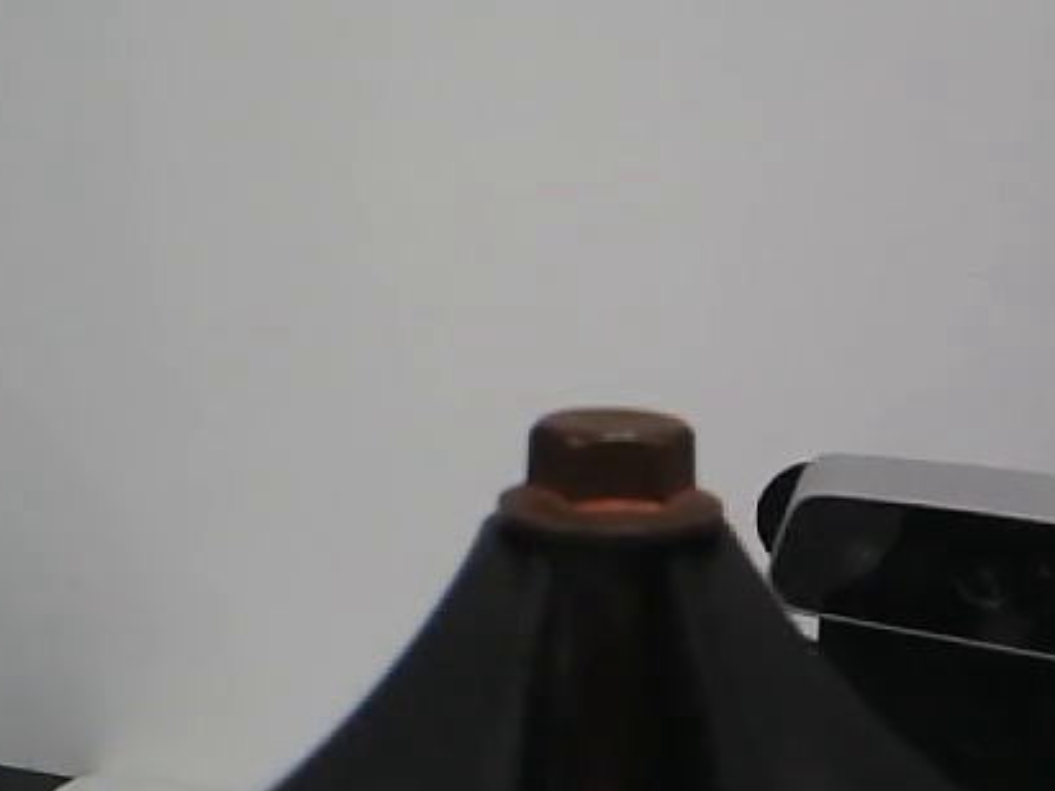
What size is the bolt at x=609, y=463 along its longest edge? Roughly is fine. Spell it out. fourteen millimetres
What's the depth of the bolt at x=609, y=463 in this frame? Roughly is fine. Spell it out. one hundred seven millimetres
